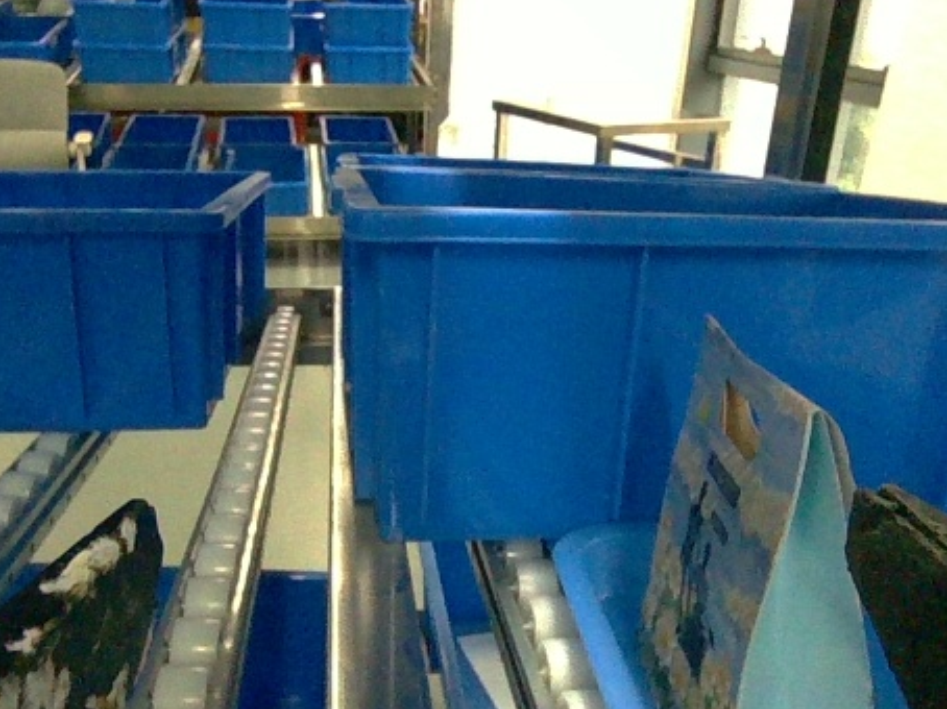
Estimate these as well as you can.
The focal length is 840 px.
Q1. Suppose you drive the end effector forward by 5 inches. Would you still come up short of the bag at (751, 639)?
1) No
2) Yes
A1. 1

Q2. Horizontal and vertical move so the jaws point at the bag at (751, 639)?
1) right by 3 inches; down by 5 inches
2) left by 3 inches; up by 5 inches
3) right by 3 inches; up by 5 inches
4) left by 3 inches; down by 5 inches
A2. 1

